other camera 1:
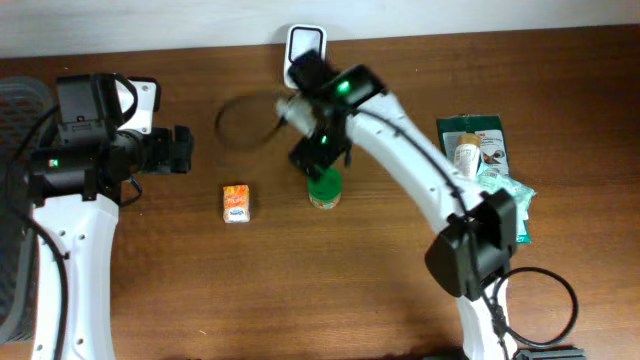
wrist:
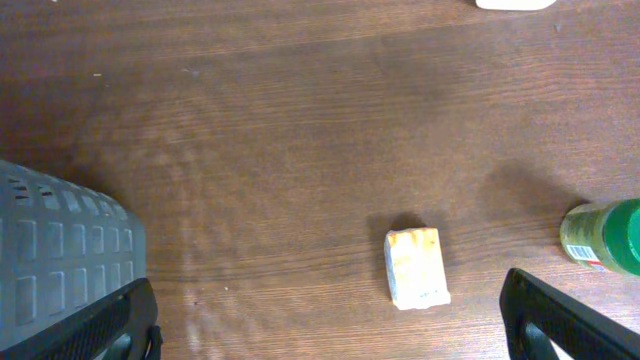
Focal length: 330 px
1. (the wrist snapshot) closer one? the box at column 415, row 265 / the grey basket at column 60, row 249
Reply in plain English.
The grey basket is in front.
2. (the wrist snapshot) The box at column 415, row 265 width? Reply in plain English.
About 0.056 m.
